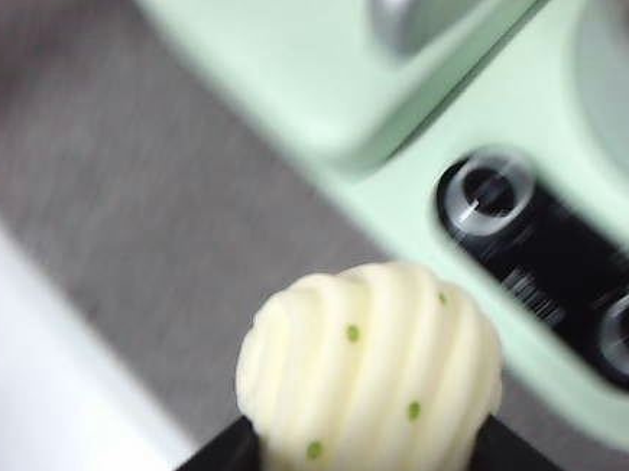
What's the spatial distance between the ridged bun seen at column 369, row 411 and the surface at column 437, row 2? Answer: 21.7 centimeters
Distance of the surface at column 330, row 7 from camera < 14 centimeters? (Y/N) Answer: N
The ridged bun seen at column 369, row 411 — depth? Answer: 10.7 centimeters
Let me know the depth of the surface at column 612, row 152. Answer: 26.6 centimeters
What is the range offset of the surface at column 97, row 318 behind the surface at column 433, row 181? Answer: 8.4 centimeters
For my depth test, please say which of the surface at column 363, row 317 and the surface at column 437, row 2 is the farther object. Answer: the surface at column 437, row 2
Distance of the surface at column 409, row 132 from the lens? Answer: 30.2 centimeters
